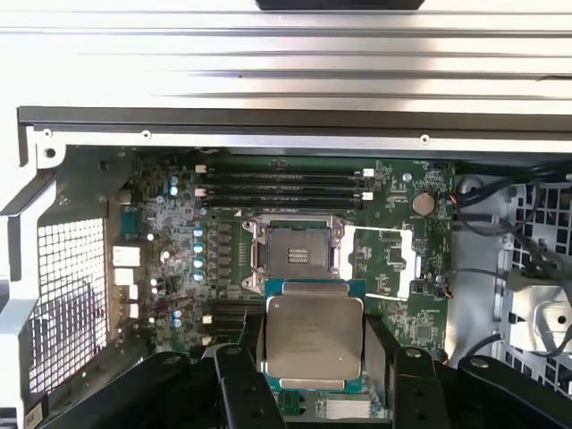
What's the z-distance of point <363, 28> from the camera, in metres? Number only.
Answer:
0.160
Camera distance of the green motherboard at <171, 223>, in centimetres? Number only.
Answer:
32.9
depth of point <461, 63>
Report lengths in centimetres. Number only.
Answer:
16.1
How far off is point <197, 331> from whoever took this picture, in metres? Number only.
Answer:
0.339
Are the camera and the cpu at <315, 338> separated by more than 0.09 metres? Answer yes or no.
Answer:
Yes
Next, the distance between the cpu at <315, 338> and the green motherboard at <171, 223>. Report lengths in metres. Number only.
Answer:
0.216
